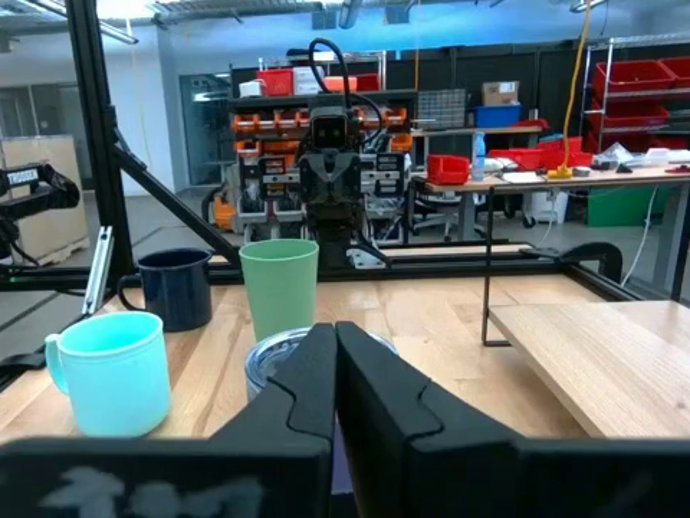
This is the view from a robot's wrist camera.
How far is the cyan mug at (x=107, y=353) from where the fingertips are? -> Distance is 29.2 cm.
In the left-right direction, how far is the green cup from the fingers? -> Looks like 1.5 cm left.
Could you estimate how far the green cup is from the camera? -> The camera is 48.5 cm from the green cup.
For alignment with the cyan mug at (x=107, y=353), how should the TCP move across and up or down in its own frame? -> Move 14.8 cm left and 13.6 cm down.
